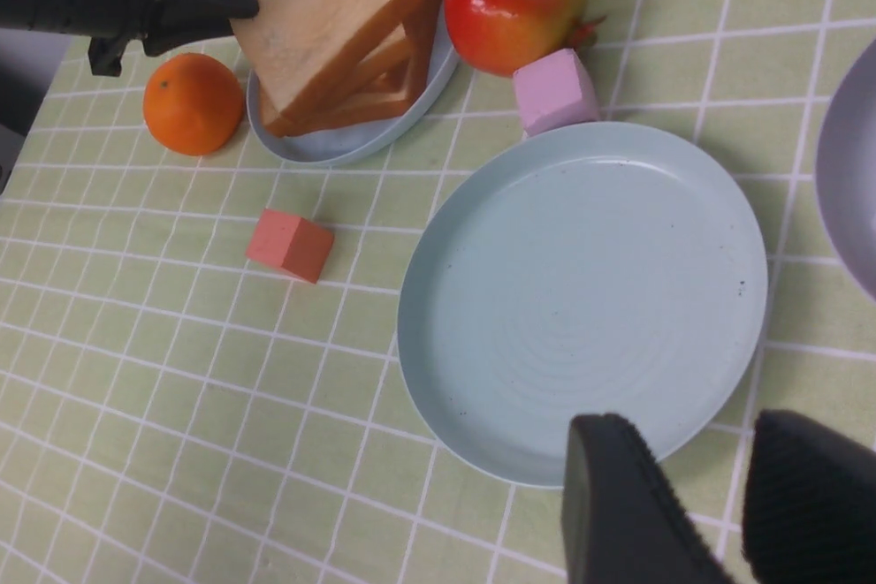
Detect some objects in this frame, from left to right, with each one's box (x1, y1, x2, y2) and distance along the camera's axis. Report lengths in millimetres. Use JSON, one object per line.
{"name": "orange fruit", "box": [143, 53, 245, 156], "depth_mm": 593}
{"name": "red cube", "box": [246, 209, 334, 284], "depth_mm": 497}
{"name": "light blue plate", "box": [398, 123, 767, 487], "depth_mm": 398}
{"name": "pink cube", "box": [514, 49, 600, 137], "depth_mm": 420}

